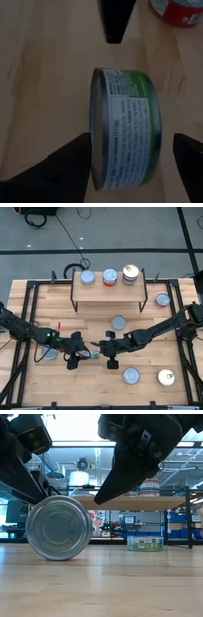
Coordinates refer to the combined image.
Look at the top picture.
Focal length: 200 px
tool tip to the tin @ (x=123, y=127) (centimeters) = 1.3
